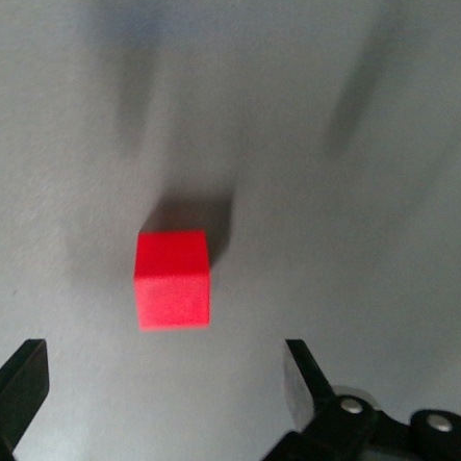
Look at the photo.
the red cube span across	0.034 metres
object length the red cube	0.047 metres
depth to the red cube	0.182 metres
